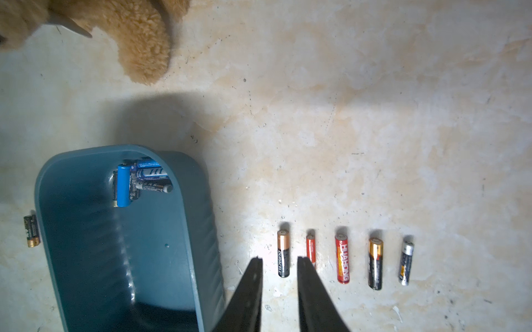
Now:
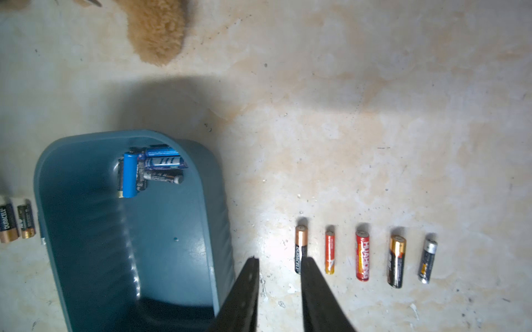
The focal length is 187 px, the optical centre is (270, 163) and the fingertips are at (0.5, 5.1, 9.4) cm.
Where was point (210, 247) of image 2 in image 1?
[191, 254]
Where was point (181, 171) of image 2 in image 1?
[169, 180]
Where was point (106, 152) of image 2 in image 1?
[102, 164]
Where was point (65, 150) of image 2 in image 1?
[63, 164]
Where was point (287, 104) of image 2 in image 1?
[266, 115]
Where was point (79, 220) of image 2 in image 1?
[77, 228]
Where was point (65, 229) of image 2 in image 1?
[63, 237]
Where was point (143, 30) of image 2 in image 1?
[131, 54]
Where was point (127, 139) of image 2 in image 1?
[119, 152]
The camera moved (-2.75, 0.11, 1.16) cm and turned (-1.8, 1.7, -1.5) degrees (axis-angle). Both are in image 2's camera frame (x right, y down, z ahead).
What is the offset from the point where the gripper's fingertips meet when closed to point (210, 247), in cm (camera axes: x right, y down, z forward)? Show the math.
Match in image 1: (191, 254)
Lens distortion: small
Without the rotation = (191, 254) rotated by (1.8, -1.7, 1.5) degrees = (183, 246)
Disparity in x = 183 − 210 = -27 px
Pixels from centre = 183 − 270 = -87 px
Depth = (focal length × move right − pixels from centre × move ahead) ÷ disparity = (187 × (-2.75) − (-87) × 1.16) ÷ (-27) = (-514.25 − (-100.92)) ÷ (-27) = -413.33 ÷ (-27) = 15.3 cm
Right of the camera ≈ -4.9 cm
Down from the camera ≈ 6.5 cm
From the fingertips = (right, down, depth) − fingertips = (-4.9, 6.5, 15.3) − (0.5, 5.1, 9.4) = (-5.4, 1.4, 5.9) cm
Is that point where the fingertips would close? no
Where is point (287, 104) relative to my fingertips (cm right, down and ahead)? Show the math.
Match in image 1: (266, 115)
Lens distortion: small
Without the rotation = (266, 115) rotated by (1.8, -1.7, 1.5) degrees = (262, 108)
Disparity in x = 262 − 287 = -25 px
Pixels from centre = 262 − 270 = -8 px
Depth = (focal length × move right − pixels from centre × move ahead) ÷ disparity = (187 × (-2.75) − (-8) × 1.16) ÷ (-25) = (-514.25 − (-9.28)) ÷ (-25) = -504.97 ÷ (-25) = 20.2 cm
Right of the camera ≈ 1.9 cm
Down from the camera ≈ -6.0 cm
From the fingertips = (right, down, depth) − fingertips = (1.9, -6.0, 20.2) − (0.5, 5.1, 9.4) = (1.4, -11.1, 10.8) cm
Is that point where the fingertips would close? no
